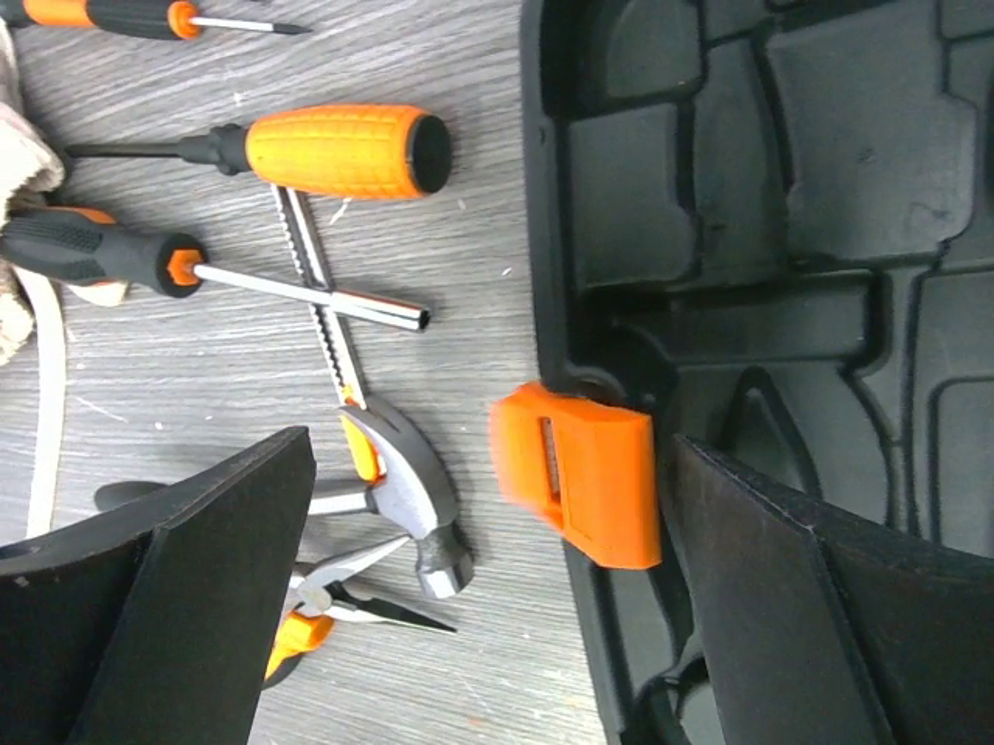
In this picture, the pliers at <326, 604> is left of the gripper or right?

Left, no doubt.

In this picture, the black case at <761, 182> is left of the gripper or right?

Right, no doubt.

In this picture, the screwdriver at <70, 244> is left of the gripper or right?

Left, no doubt.

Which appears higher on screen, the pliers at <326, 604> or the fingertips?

In the picture, the fingertips appear higher than the pliers at <326, 604>.

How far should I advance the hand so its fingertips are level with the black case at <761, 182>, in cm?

Approx. 4 centimetres.

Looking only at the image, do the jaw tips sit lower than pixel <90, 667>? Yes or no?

No.

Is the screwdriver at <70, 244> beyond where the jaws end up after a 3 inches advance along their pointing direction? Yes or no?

Yes.

